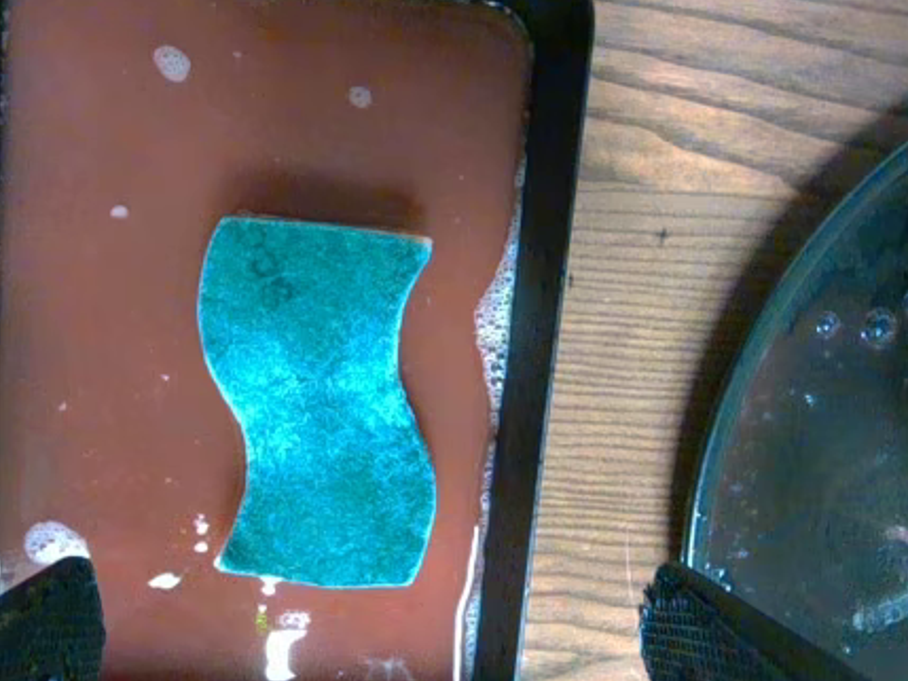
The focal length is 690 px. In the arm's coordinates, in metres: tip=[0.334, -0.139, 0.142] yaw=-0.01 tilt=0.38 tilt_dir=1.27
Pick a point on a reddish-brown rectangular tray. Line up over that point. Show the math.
Reddish-brown rectangular tray: pixel (94, 290)
Going straight down, the gripper lands at: (325, 428)
Error right in the image ≈ -0.076 m
Error up in the image ≈ 0.042 m
Image right, in the arm's axes = (cos(yaw), sin(yaw)) = (cos(-0.01), sin(-0.01)) = (1.000, -0.010)
Image up, in the arm's axes = (-sin(yaw), cos(yaw)) = (0.010, 1.000)
Move = error right × image right + error up × image up = -0.076 × (1.000, -0.010) + 0.042 × (0.010, 1.000) = (-0.076, 0.043) m
New position = tip + move = (0.334, -0.139) + (-0.076, 0.043) = (0.258, -0.096) m
Length of the move = √((-0.076)² + 0.043²) = 0.087 m
Lined up to begin with (within 0.02 m)? 0.087 ≥ 0.02, so no
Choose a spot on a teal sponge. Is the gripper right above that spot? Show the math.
Teal sponge: pixel (322, 405)
Going straight down, the gripper lands at: (325, 428)
Error right in the image ≈ -0.001 m
Error up in the image ≈ 0.008 m
Image right, in the arm's axes = (cos(yaw), sin(yaw)) = (cos(-0.01), sin(-0.01)) = (1.000, -0.010)
Image up, in the arm's axes = (-sin(yaw), cos(yaw)) = (0.010, 1.000)
Move = error right × image right + error up × image up = -0.001 × (1.000, -0.010) + 0.008 × (0.010, 1.000) = (-0.001, 0.008) m
New position = tip + move = (0.334, -0.139) + (-0.001, 0.008) = (0.333, -0.131) m
Length of the move = √((-0.001)² + 0.008²) = 0.008 m
Lined up (within 0.02 m)? 0.008 < 0.02, so yes
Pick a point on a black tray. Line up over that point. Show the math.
Black tray: pixel (111, 375)
Going straight down, the gripper lands at: (325, 428)
Error right in the image ≈ -0.072 m
Error up in the image ≈ 0.014 m
Image right, in the arm's axes = (cos(yaw), sin(yaw)) = (cos(-0.01), sin(-0.01)) = (1.000, -0.010)
Image up, in the arm's axes = (-sin(yaw), cos(yaw)) = (0.010, 1.000)
Move = error right × image right + error up × image up = -0.072 × (1.000, -0.010) + 0.014 × (0.010, 1.000) = (-0.072, 0.015) m
New position = tip + move = (0.334, -0.139) + (-0.072, 0.015) = (0.262, -0.124) m
Length of the move = √((-0.072)² + 0.015²) = 0.074 m
Lined up to begin with (within 0.02 m)? 0.074 ≥ 0.02, so no
